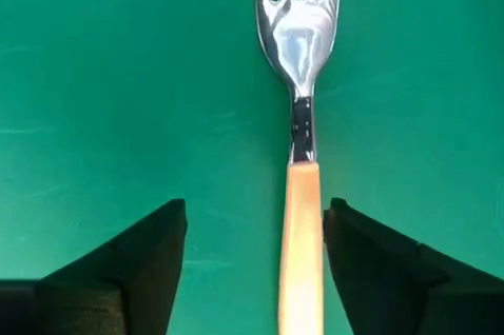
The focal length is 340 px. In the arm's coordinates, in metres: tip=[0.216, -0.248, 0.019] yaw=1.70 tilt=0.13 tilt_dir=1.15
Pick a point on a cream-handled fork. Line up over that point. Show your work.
Cream-handled fork: at (298, 165)
Going straight down, the gripper lands at: (244, 186)
Error right in the picture ≈ 0.016 m
Error up in the picture ≈ 0.013 m
Picture right, in the arm's axes = (cos(yaw), sin(yaw)) = (cos(1.70), sin(1.70)) = (-0.129, 0.992)
Picture up, in the arm's axes = (-sin(yaw), cos(yaw)) = (-0.992, -0.129)
Move = error right × picture right + error up × picture up = 0.016 × (-0.129, 0.992) + 0.013 × (-0.992, -0.129) = (-0.015, 0.014) m
New position = tip + move = (0.216, -0.248) + (-0.015, 0.014) = (0.201, -0.234) m
Length of the move = √((-0.015)² + 0.014²) = 0.021 m
Lined up before the move (within 0.02 m)? 0.021 ≥ 0.02, so no
